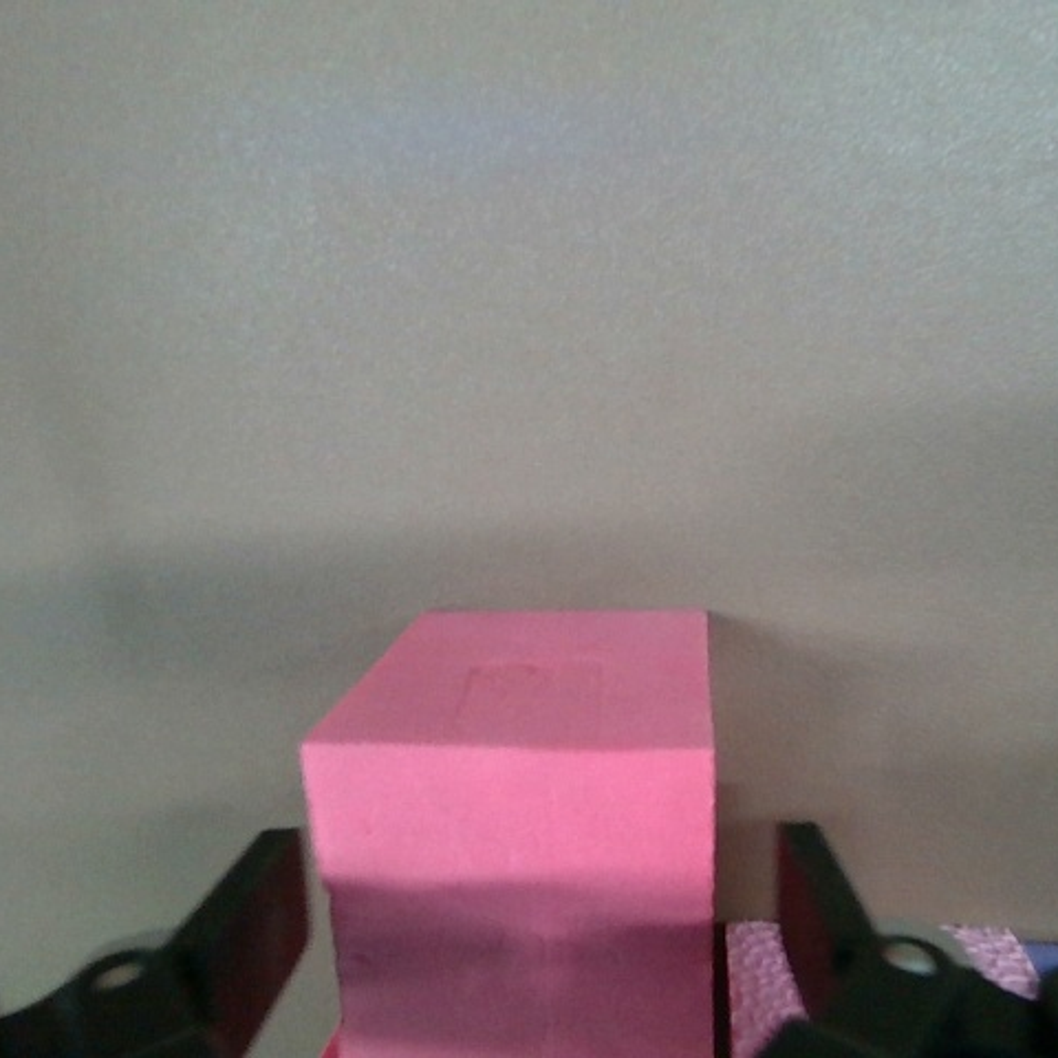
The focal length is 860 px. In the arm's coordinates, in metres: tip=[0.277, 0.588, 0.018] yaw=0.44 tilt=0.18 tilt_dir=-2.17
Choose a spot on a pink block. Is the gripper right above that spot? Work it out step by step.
Pink block: pixel (510, 783)
Where the gripper would land: (544, 842)
Gap right in the picture ≈ 0.005 m, after correcting for the viewing angle (in raw pixels, the point is left of the landing spot)
Gap up in the picture ≈ 0.033 m
Picture right, in the arm's axes = (cos(yaw), sin(yaw)) = (cos(0.44), sin(0.44)) = (0.905, 0.426)
Picture up, in the arm's axes = (-sin(yaw), cos(yaw)) = (-0.426, 0.905)
Move = gap right · picture right + gap up · picture up = 0.005 · (0.905, 0.426) + 0.033 · (-0.426, 0.905) = (-0.010, 0.032) m
Goal = tip + move = (0.277, 0.588) + (-0.010, 0.032) = (0.267, 0.620) m
Length of the move = √((-0.010)² + 0.032²) = 0.034 m
Lined up (within 0.02 m)? 0.034 ≥ 0.02, so no
